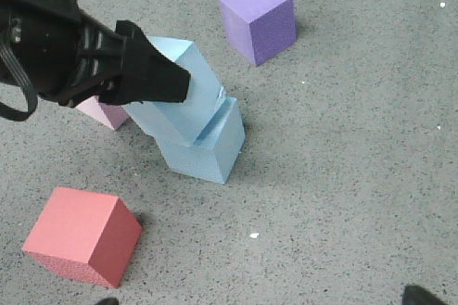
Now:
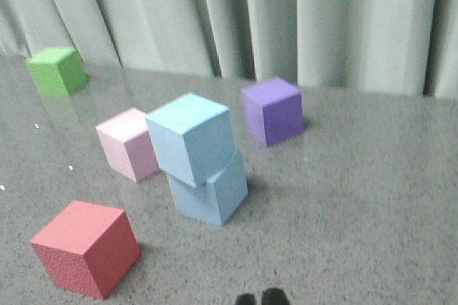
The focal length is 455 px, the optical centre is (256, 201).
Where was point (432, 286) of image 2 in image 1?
[457, 242]
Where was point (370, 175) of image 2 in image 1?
[379, 100]
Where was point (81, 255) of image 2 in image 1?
[85, 263]
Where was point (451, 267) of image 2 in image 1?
out of view
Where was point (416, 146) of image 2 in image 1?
[428, 53]
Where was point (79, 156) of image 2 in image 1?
hidden
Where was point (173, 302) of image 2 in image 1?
[191, 285]
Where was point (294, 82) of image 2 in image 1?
out of view
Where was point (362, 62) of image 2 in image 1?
out of view
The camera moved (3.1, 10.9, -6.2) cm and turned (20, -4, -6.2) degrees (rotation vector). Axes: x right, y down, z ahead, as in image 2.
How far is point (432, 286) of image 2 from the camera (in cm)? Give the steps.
Match in image 1: (457, 242)
Lens distortion: small
Without the rotation = (457, 242) rotated by (-20, 4, 6.2) degrees = (506, 447)
Shift in y = 447 - 286 = 161 px
Pixels from centre = 447 - 201 = 246 px
Depth = (focal length · move down - pixels from centre · move ahead) / shift = (455 · 10.9 - 246 · (-6.2)) / 161 = (4959.5 - (-1525.2)) / 161 = 6484.7 / 161 = 40.3 cm
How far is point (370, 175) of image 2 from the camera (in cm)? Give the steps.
Match in image 1: (379, 100)
Lens distortion: small
Without the rotation = (379, 100) rotated by (-20, 4, 6.2) degrees = (414, 276)
Shift in y = 276 - 175 = 101 px
Pixels from centre = 276 - 201 = 75 px
Depth = (focal length · move down - pixels from centre · move ahead) / shift = (455 · 10.9 - 75 · (-6.2)) / 101 = (4959.5 - (-465)) / 101 = 5424.5 / 101 = 53.7 cm
